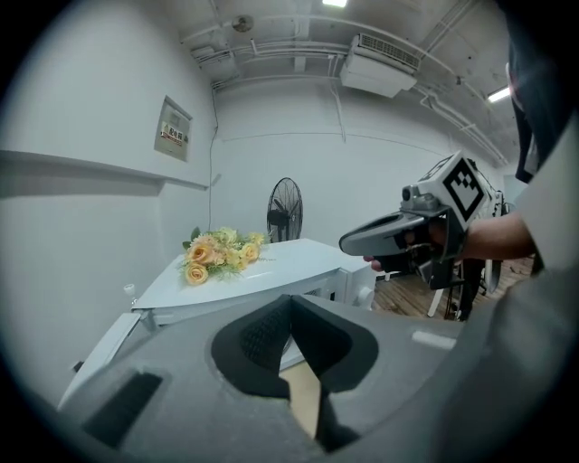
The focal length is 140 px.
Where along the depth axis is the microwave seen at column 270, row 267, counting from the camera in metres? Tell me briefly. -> The camera is 0.27 metres from the microwave seen at column 270, row 267.
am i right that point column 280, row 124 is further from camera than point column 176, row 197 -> yes
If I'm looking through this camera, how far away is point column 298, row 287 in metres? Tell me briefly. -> 0.22 metres, roughly.
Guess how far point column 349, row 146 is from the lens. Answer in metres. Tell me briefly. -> Maybe 1.61 metres.
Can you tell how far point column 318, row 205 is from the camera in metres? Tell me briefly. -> Somewhere near 1.71 metres.
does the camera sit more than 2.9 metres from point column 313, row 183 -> no
